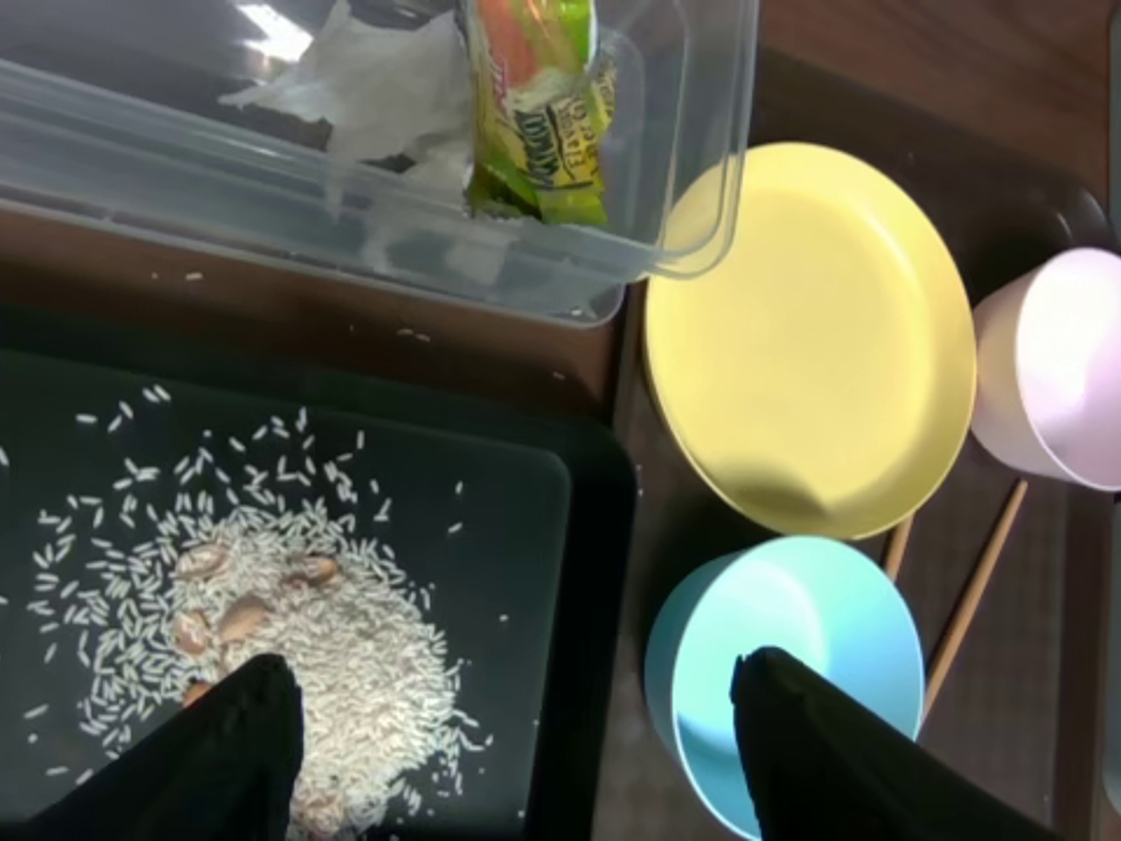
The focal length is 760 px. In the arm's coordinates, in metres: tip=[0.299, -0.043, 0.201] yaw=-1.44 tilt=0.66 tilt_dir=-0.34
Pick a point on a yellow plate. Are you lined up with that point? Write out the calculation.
Yellow plate: pixel (809, 346)
Where the gripper would land, going straight down: (326, 569)
Gap right in the picture ≈ 0.222 m
Gap up in the picture ≈ 0.103 m
Picture right, in the arm's axes = (cos(yaw), sin(yaw)) = (cos(-1.44), sin(-1.44)) = (0.130, -0.991)
Picture up, in the arm's axes = (-sin(yaw), cos(yaw)) = (0.991, 0.130)
Move = gap right · picture right + gap up · picture up = 0.222 · (0.130, -0.991) + 0.103 · (0.991, 0.130) = (0.131, -0.207) m
New position = tip + move = (0.299, -0.043) + (0.131, -0.207) = (0.430, -0.250) m
Distance to move = √(0.131² + (-0.207)²) = 0.245 m
Lined up (within 0.02 m)? 0.245 ≥ 0.02, so no
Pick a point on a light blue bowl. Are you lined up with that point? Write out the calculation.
Light blue bowl: pixel (797, 594)
Where the gripper would land, going straight down: (326, 569)
Gap right in the picture ≈ 0.200 m
Gap up in the picture ≈ -0.012 m
Picture right, in the arm's axes = (cos(yaw), sin(yaw)) = (cos(-1.44), sin(-1.44)) = (0.130, -0.991)
Picture up, in the arm's axes = (-sin(yaw), cos(yaw)) = (0.991, 0.130)
Move = gap right · picture right + gap up · picture up = 0.200 · (0.130, -0.991) + (-0.012) · (0.991, 0.130) = (0.014, -0.200) m
New position = tip + move = (0.299, -0.043) + (0.014, -0.200) = (0.313, -0.243) m
Distance to move = √(0.014² + (-0.200)²) = 0.200 m
Lined up (within 0.02 m)? 0.200 ≥ 0.02, so no
